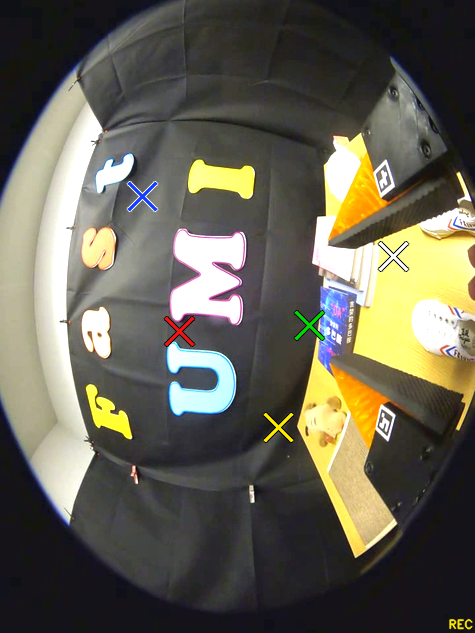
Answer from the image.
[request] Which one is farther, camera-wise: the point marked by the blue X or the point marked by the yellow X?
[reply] point marked by the yellow X
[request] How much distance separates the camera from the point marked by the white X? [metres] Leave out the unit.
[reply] 0.351
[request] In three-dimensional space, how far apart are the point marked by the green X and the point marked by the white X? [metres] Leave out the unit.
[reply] 0.557
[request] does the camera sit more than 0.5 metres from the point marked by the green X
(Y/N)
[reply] Y
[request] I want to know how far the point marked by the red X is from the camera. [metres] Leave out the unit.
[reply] 0.850
